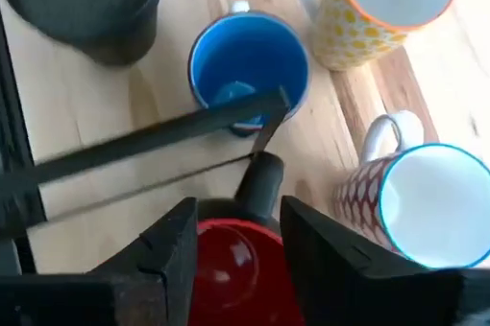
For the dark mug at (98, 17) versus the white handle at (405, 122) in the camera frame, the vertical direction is up.
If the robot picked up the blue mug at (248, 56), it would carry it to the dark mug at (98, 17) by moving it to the left in the frame.
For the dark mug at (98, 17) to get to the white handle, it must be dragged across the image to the right.
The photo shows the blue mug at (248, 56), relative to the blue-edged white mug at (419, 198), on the left.
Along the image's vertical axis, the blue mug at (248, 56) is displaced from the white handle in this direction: up.
